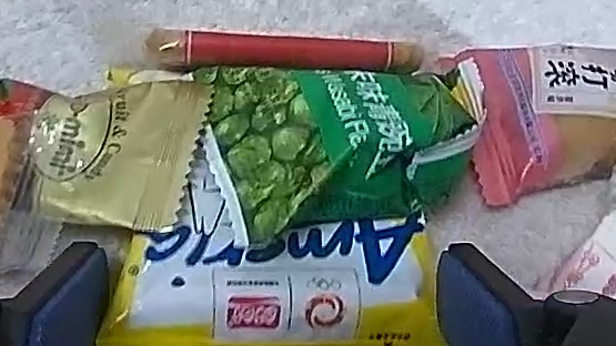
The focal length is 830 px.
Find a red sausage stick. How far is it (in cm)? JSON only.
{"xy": [280, 50], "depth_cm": 19.0}
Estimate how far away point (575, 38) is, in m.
0.240
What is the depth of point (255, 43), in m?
0.190
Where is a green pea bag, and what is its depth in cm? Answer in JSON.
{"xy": [330, 136], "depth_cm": 16.7}
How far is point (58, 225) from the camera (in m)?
0.163
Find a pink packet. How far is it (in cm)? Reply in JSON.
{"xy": [563, 114], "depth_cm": 19.3}
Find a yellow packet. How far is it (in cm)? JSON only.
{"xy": [274, 303], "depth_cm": 15.7}
